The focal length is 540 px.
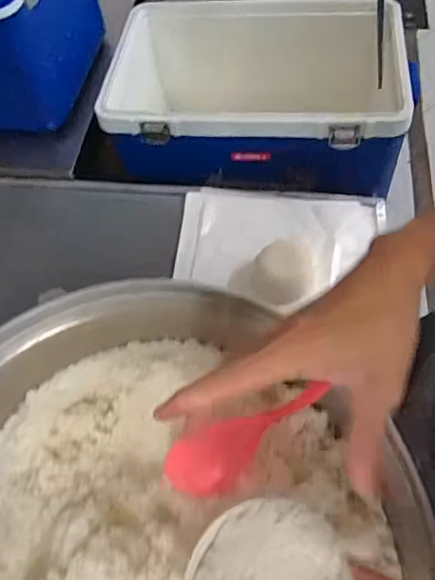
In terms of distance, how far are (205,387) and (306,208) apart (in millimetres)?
528

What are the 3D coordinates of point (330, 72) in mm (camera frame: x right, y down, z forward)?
(223, -434, 994)

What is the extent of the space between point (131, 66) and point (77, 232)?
372mm

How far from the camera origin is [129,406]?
0.60 meters

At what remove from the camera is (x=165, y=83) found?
103.5 centimetres

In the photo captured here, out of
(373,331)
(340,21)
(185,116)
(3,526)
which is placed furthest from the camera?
(340,21)

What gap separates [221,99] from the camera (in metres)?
1.06

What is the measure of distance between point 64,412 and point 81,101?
0.65 meters

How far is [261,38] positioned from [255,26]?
0.03 m

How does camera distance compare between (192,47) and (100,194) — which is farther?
(192,47)

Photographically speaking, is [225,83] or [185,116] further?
[225,83]

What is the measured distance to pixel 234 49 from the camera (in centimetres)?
97.8

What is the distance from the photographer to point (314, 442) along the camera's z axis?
53.9 cm

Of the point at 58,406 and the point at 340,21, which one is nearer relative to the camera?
the point at 58,406

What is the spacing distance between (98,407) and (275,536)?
1.120 feet

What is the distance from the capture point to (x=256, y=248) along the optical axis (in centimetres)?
80.1

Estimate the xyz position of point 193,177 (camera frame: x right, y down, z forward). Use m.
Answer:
(-0.041, -0.202, 0.907)

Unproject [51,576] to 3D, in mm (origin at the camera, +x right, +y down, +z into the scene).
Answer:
(-139, 232, 510)

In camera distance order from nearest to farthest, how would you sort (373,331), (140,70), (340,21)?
(373,331) < (340,21) < (140,70)

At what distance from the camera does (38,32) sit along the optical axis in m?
0.89

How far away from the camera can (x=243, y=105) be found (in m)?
1.07

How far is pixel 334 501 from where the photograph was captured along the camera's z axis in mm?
491

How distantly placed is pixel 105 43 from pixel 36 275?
471 millimetres
